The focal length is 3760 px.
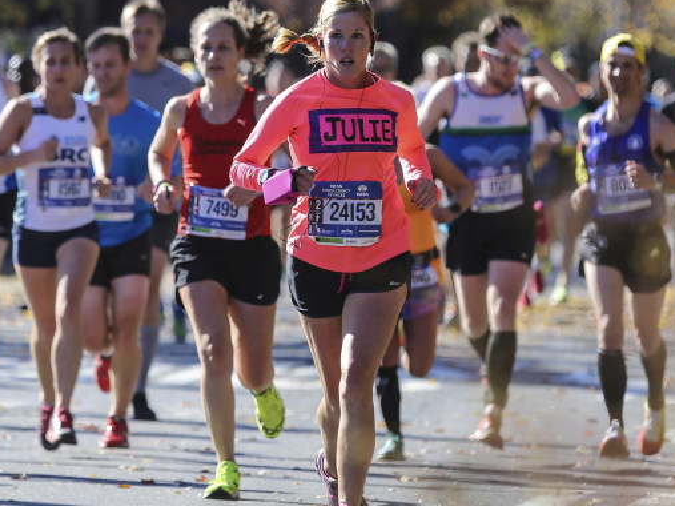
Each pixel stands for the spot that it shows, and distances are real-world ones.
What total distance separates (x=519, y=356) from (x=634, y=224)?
8919 millimetres

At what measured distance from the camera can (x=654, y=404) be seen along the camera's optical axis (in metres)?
17.3

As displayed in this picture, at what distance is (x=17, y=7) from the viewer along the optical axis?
198 feet

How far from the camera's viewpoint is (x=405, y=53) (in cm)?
7561

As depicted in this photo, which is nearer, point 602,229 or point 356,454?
point 356,454

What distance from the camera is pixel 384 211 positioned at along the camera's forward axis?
497 inches

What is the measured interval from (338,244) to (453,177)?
4.51 metres

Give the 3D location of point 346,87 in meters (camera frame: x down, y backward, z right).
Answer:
(-0.56, -12.67, 0.03)

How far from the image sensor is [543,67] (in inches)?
682

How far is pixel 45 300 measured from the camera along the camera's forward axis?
17387 mm

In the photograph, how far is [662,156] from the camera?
57.7 ft

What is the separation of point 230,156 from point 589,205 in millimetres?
2720

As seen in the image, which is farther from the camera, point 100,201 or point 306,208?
point 100,201

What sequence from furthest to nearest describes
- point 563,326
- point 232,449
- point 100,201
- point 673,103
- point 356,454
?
point 563,326 → point 673,103 → point 100,201 → point 232,449 → point 356,454

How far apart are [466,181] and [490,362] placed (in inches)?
67.3

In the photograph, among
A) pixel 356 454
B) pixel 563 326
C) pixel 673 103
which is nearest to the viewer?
pixel 356 454

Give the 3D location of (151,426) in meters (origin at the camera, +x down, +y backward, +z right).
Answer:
(0.91, -19.59, -0.97)

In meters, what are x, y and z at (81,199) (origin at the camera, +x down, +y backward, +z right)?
(-0.25, -17.28, -1.18)

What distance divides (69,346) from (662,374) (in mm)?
2832

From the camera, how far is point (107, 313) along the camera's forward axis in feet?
59.2

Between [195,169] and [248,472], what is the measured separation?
6.30 feet

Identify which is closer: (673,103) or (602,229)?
(602,229)

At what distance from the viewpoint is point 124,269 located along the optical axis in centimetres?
1777
